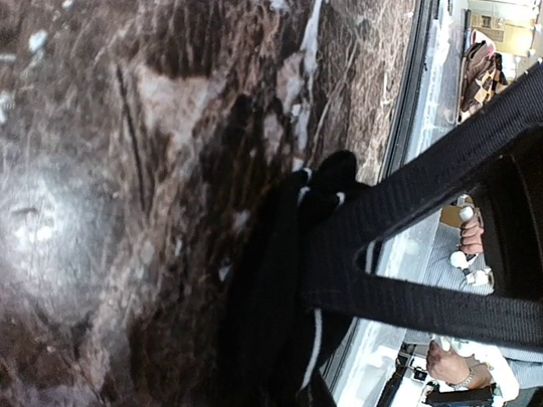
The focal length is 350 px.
[request] If I'm looking through this camera, how far away is point <135, 79>, in inches? Leave out the unit.
[reply] 1.7
[request] Estimate the camera's range to point <467, 20>. Use inches. Leave out the unit.
[reply] 20.9
[request] How far would I have to move to get from point <484, 119> to point <467, 20> in a straight line, in inches? Leave out the unit.
[reply] 26.3
[request] depth of point <263, 278>
Use inches. Leave out the unit.
[reply] 3.0
[request] Estimate the camera's range to point <304, 309>. Use inches. Leave out the unit.
[reply] 3.1
